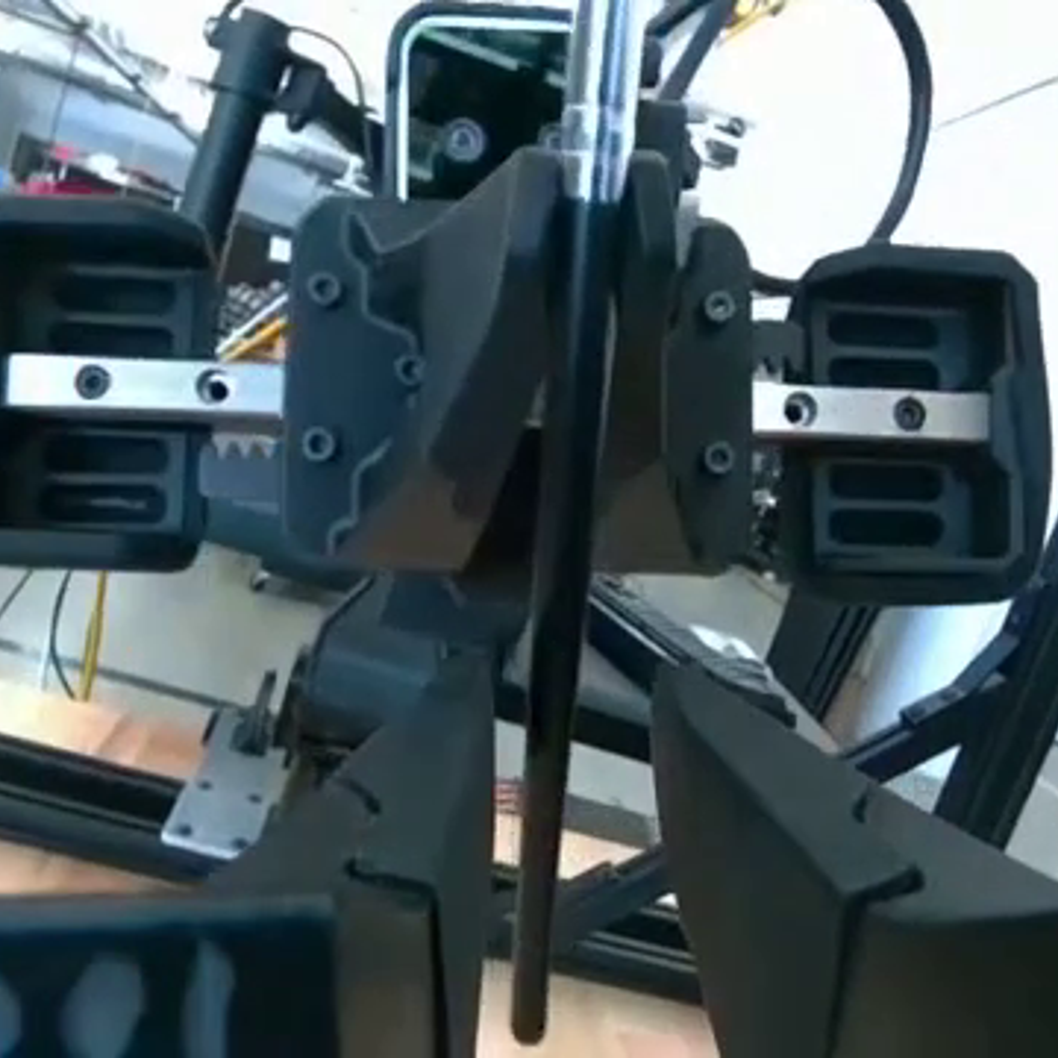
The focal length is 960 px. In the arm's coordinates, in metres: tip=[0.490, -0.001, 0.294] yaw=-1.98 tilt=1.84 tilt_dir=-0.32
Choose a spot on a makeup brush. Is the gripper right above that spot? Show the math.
Makeup brush: at (551, 677)
Where the gripper would land: (587, 703)
Gap right in the image ~ -0.004 m
Gap up in the image ~ 0.005 m
Image right, in the arm's axes = (cos(yaw), sin(yaw)) = (cos(-1.98), sin(-1.98)) = (-0.398, -0.917)
Image up, in the arm's axes = (-sin(yaw), cos(yaw)) = (0.917, -0.398)
Move = gap right * image right + gap up * image up = -0.004 * (-0.398, -0.917) + 0.005 * (0.917, -0.398) = (0.006, 0.002) m
New position = tip + move = (0.490, -0.001) + (0.006, 0.002) = (0.496, 0.001) m
Length of the move = sqrt(0.006**2 + 0.002**2) = 0.006 m
Lined up (within 0.02 m)? 0.006 < 0.02, so yes
